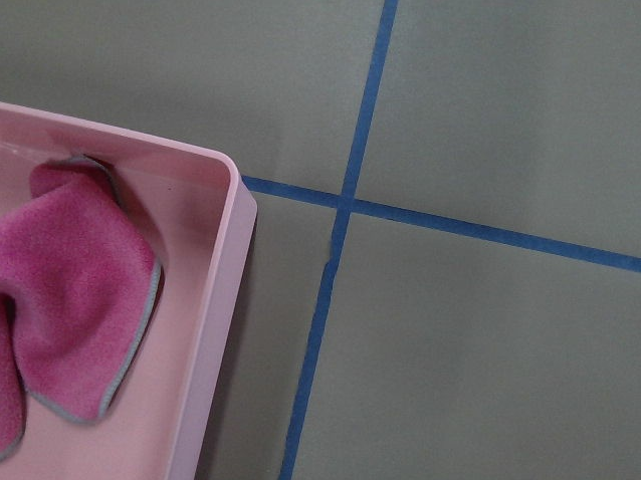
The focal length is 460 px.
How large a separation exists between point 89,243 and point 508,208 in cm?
30.5

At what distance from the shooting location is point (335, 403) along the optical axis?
1.118ft

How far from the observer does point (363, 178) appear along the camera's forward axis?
0.346 metres

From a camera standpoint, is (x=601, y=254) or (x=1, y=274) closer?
(x=1, y=274)

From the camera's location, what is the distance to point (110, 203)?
0.339m

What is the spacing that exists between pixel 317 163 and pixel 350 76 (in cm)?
7.0

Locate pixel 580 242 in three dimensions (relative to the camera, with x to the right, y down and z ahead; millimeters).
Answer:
(188, 2, 335)

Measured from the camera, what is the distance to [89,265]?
1.108 ft

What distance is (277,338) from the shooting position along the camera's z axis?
34.5 cm

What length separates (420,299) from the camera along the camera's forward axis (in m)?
0.340

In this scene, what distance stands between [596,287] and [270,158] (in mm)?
255

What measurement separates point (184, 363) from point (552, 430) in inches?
10.69

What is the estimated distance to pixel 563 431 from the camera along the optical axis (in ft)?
1.085

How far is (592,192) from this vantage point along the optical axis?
33.6 cm

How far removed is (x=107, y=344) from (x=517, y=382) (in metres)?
0.302

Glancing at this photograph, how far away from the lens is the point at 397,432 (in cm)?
33.7

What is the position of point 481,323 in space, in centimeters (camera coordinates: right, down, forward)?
(11.7, 6.1, 33.7)

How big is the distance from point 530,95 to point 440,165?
0.083 m

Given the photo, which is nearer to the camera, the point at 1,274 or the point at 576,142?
the point at 1,274

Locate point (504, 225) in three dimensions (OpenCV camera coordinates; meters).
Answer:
(0.134, -0.011, 0.339)
